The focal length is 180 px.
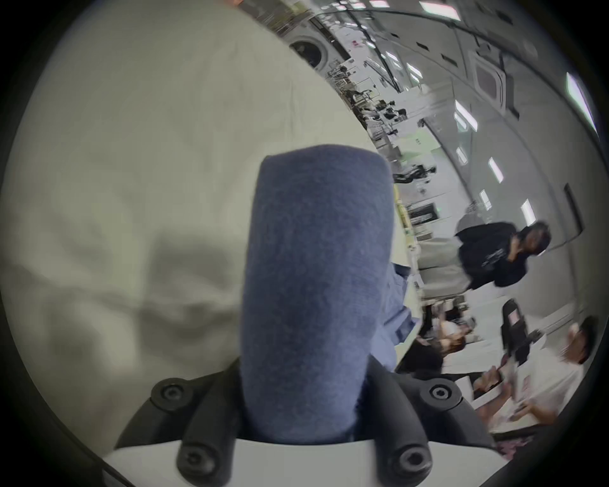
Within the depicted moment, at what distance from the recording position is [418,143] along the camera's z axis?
13.727 ft

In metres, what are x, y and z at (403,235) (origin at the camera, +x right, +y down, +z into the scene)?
(0.494, -0.041, 0.812)

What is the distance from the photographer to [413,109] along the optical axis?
4.710 m

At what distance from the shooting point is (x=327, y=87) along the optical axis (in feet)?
1.895

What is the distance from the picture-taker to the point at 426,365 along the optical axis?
750mm

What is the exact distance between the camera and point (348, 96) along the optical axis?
583.7 cm

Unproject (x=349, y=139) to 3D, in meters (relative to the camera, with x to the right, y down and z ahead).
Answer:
(0.136, -0.319, 0.482)

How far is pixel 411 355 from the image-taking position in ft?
2.795

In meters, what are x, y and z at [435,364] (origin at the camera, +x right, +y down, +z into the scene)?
(0.786, 0.728, 0.725)

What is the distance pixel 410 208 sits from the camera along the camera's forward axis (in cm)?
457.5

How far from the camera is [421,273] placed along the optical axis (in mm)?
948

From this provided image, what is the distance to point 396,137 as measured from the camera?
4813 mm
